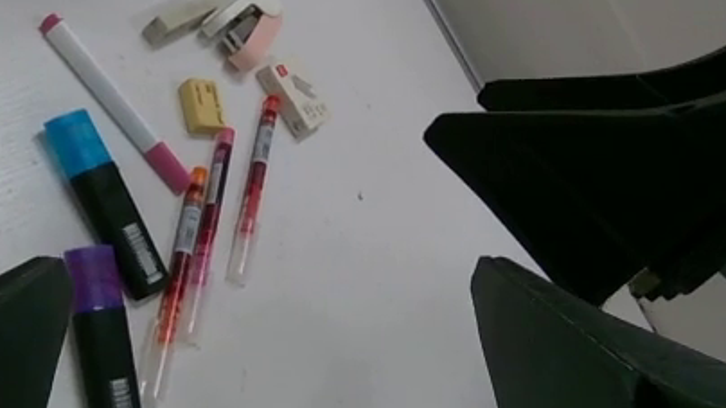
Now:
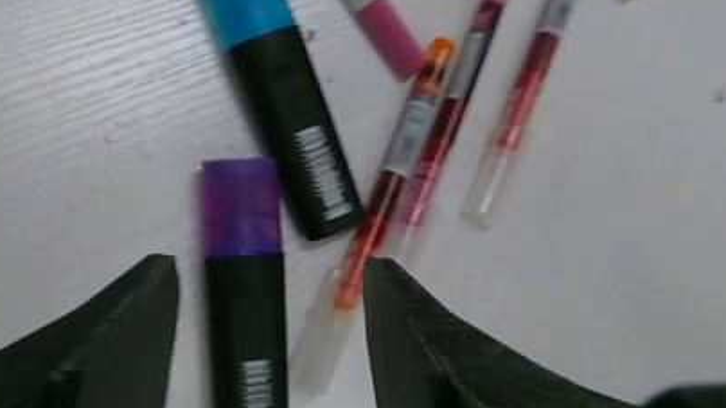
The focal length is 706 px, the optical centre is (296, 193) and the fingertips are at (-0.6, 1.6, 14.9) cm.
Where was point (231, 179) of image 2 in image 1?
[84, 260]
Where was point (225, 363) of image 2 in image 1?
[95, 388]
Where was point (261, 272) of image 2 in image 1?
[111, 320]
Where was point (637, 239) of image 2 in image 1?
[330, 287]
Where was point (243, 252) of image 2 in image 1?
[97, 308]
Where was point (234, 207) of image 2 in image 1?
[88, 279]
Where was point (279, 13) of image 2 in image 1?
[101, 154]
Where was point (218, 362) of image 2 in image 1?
[89, 389]
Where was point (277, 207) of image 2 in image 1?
[116, 277]
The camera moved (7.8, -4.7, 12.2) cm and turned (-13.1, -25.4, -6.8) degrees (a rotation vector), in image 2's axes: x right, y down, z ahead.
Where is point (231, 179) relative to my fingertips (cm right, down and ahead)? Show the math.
Same point in image 1: (84, 260)
Lens distortion: small
Without the rotation = (84, 260) rotated by (13.1, 25.4, 6.8) degrees = (408, 90)
Parallax in x = 408 - 231 = 177 px
Pixels from centre = 408 - 296 = 112 px
Depth = (focal length * move right - pixels from centre * move ahead) / parallax = (706 * 7.8 - 112 * 12.2) / 177 = (5506.8 - 1366.4) / 177 = 4140.4 / 177 = 23.4 cm
Right of the camera = (x - centre x) * depth / focal length = (231 - 296) * 23.4 / 706 = -2.2 cm
Down from the camera = (y - centre y) * depth / focal length = (179 - 193) * 23.4 / 706 = -0.5 cm
From the fingertips = (right, down, depth) - fingertips = (-2.2, -0.5, 23.4) - (-0.6, 1.6, 14.9) = (-1.6, -2.1, 8.5) cm
Between the fingers? no
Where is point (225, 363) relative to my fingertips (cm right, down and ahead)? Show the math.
Same point in image 1: (95, 388)
Lens distortion: small
Without the rotation = (95, 388) rotated by (13.1, 25.4, 6.8) degrees = (405, 211)
Parallax in x = 405 - 225 = 180 px
Pixels from centre = 405 - 296 = 109 px
Depth = (focal length * move right - pixels from centre * move ahead) / parallax = (706 * 7.8 - 109 * 12.2) / 180 = (5506.8 - 1329.8) / 180 = 4177 / 180 = 23.2 cm
Right of the camera = (x - centre x) * depth / focal length = (225 - 296) * 23.2 / 706 = -2.3 cm
Down from the camera = (y - centre y) * depth / focal length = (363 - 193) * 23.2 / 706 = 5.6 cm
From the fingertips = (right, down, depth) - fingertips = (-2.3, 5.6, 23.2) - (-0.6, 1.6, 14.9) = (-1.7, 4.0, 8.3) cm
Between the fingers? no
